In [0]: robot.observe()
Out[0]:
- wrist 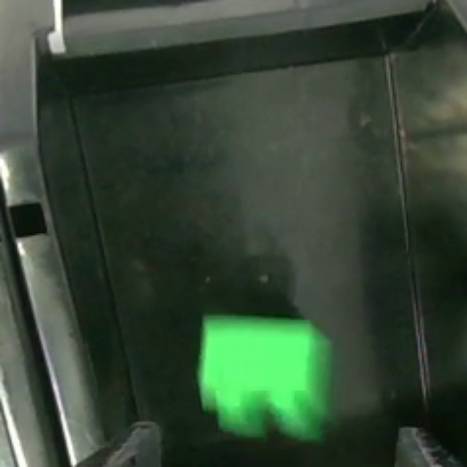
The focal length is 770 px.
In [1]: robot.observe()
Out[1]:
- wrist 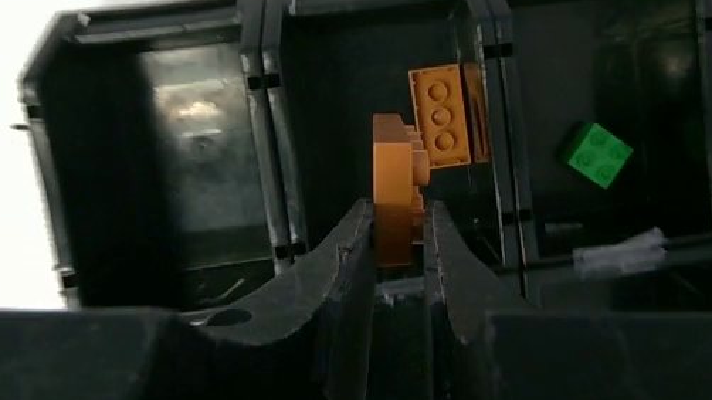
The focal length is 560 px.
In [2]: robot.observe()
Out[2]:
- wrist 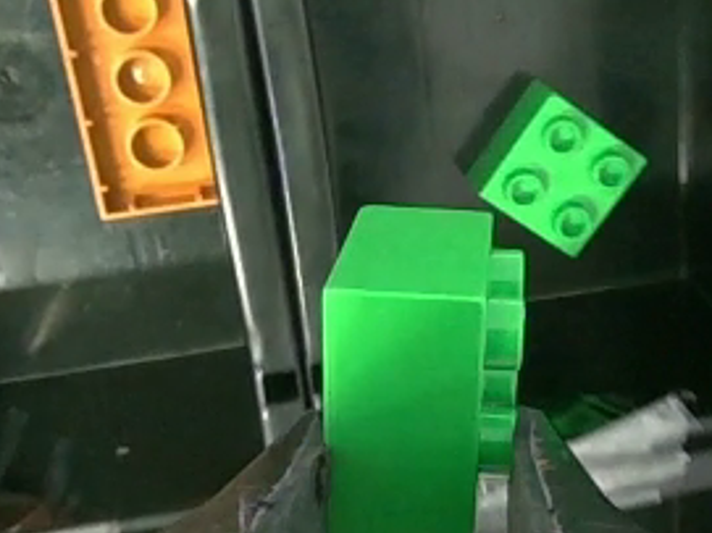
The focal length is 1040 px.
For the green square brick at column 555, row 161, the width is 4.1 cm.
